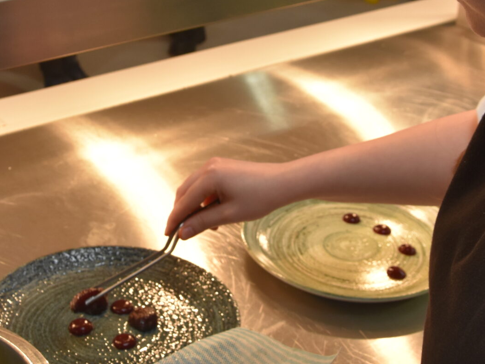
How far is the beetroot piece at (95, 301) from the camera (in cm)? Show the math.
Endpoints: (70, 302), (107, 302)
Real size ≈ 4.9 cm
Apparent size = 107 - 70 = 37 px
Focal length ≈ 880 px
Distance = focal length · real size / apparent size = 880 · 4.9 / 37 = 116.5 cm
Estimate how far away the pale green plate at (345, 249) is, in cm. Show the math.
Endpoints: (242, 238), (430, 250)
Real size ≈ 28.2 cm
Apparent size = √((430 - 242)² + (250 - 238)²) = 188 px
Distance = focal length · real size / apparent size = 880 · 28.2 / 188 = 132.0 cm
